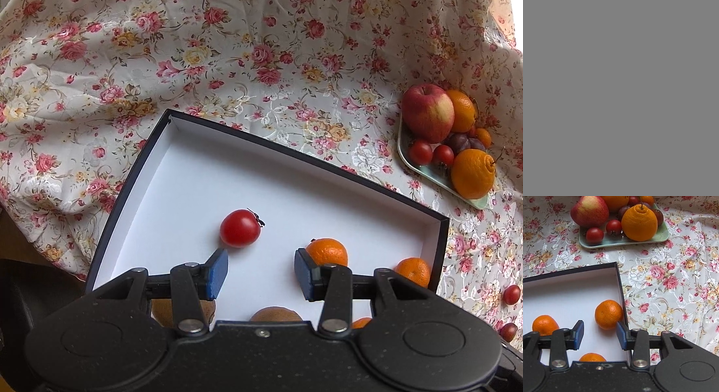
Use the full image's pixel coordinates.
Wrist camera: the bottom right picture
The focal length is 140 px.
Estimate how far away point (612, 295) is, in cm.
21.4
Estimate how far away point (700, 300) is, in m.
0.19
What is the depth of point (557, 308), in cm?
21.9
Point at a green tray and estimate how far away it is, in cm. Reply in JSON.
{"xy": [665, 235], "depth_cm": 24.5}
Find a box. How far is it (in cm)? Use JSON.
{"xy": [620, 286], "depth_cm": 18.1}
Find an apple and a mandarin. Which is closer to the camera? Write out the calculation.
Apple: pixel (589, 210), depth ≈ 21.8 cm
Mandarin: pixel (609, 314), depth ≈ 17.3 cm
Compare the depths: 17.3 < 21.8
Closer: mandarin
